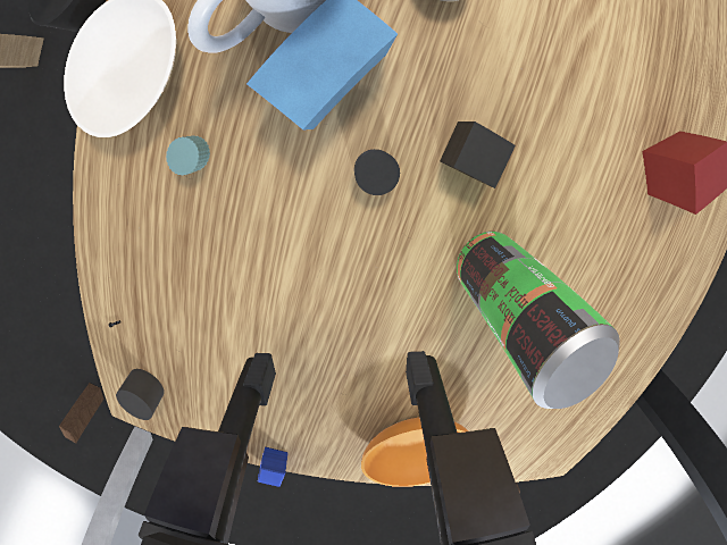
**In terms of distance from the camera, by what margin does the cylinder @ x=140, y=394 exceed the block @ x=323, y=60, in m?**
0.120

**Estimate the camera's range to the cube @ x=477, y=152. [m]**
0.174

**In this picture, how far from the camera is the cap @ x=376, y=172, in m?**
0.189

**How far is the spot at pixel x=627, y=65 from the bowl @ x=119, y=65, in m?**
0.411

